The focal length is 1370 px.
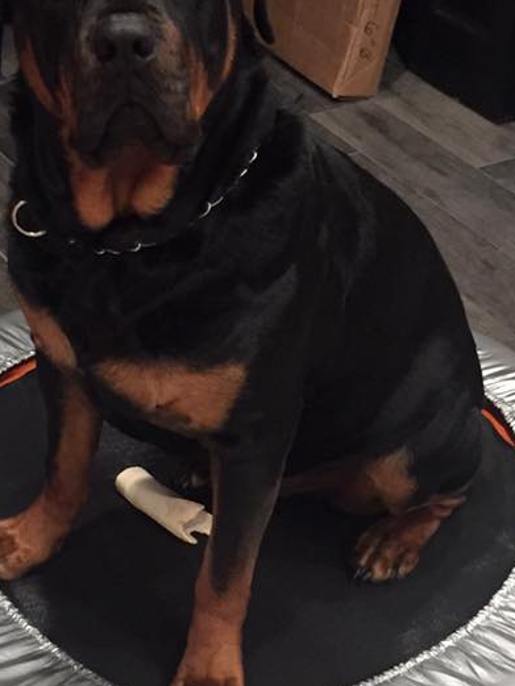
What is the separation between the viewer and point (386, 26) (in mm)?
3152

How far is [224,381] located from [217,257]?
124 mm

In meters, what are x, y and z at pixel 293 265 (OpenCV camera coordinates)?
(0.04, -0.08, 1.40)

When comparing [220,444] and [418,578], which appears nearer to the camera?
[220,444]

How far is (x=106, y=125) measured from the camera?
4.12 feet

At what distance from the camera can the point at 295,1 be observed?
3.23 m

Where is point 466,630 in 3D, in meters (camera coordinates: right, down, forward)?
(0.24, 0.33, 1.59)

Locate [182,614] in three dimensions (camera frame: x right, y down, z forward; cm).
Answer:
(-9, 32, 163)

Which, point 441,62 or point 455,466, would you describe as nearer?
point 455,466

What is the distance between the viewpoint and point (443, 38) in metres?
3.26

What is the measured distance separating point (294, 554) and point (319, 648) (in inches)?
6.5

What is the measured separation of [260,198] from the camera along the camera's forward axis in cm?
139

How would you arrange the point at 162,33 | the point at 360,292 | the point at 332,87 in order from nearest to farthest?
1. the point at 162,33
2. the point at 360,292
3. the point at 332,87

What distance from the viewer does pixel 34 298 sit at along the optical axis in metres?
1.43

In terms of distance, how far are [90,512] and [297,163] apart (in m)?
0.58

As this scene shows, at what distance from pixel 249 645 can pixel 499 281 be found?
4.17 feet

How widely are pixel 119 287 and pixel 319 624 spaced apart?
51cm

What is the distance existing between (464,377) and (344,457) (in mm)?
179

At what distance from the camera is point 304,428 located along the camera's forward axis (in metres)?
1.61

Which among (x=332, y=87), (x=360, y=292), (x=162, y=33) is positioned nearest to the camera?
(x=162, y=33)

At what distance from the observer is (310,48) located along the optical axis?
323 centimetres

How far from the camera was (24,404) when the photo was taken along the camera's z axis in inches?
76.0

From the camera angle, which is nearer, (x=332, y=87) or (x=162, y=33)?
(x=162, y=33)
